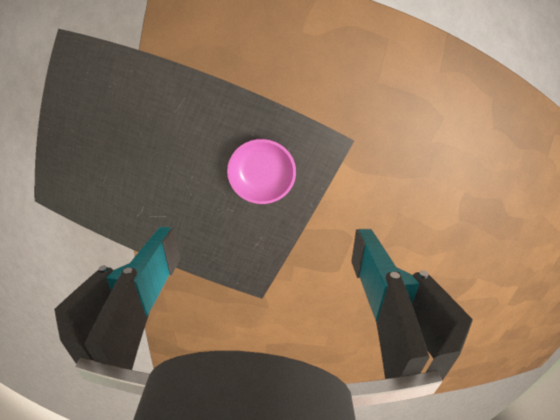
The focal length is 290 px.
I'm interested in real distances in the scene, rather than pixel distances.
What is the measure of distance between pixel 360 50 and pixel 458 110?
0.489 ft

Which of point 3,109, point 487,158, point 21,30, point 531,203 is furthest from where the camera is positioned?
point 3,109

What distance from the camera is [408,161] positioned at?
329mm

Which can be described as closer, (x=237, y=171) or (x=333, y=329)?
(x=237, y=171)

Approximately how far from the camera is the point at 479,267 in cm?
41.6

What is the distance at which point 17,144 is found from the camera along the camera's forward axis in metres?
0.910

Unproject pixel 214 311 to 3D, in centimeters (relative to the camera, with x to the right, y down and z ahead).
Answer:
(-10.7, 16.5, 43.9)

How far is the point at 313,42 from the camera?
267 millimetres

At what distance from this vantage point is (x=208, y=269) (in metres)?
0.398

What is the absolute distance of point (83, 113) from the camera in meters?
0.289

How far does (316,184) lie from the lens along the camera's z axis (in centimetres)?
34.2

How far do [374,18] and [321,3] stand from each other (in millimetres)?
61

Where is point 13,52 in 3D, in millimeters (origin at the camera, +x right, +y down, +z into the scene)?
(-1164, -690, 715)

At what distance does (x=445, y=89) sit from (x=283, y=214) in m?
0.260

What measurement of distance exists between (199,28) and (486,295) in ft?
2.145

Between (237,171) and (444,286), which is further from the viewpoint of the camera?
(444,286)

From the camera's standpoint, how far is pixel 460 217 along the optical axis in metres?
0.368
